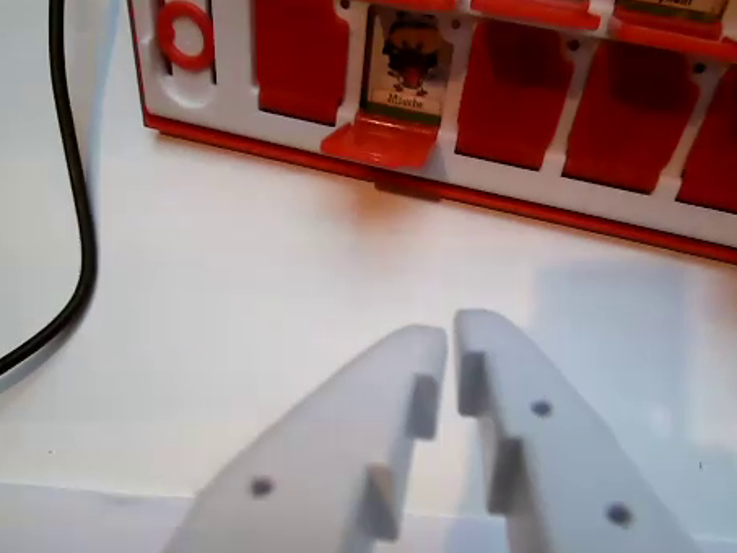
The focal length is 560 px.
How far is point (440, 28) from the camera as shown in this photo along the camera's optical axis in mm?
152

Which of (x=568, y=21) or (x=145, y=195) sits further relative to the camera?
(x=145, y=195)

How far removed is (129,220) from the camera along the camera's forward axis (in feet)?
0.643

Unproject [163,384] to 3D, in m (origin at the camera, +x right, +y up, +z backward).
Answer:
(-0.064, -0.034, -0.181)

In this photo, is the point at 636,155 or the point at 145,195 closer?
the point at 636,155

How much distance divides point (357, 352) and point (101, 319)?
85mm

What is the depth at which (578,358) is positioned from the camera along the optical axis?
16.5cm

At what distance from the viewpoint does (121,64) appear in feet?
0.691

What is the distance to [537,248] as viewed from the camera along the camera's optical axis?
175mm

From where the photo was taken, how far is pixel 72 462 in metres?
0.179

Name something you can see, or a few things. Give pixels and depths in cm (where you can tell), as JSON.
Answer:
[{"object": "red ring", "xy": [184, 33]}, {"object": "white counter", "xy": [257, 277], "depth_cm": 18.5}, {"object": "black cable", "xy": [82, 212]}]

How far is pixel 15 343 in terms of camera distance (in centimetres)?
19.2

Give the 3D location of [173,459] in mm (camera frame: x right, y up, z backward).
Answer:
(-59, -56, -175)

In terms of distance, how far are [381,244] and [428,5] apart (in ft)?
0.237

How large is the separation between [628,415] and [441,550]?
0.217ft

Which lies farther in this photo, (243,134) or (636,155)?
(243,134)

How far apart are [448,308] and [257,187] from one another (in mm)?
76

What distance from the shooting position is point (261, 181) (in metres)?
0.193
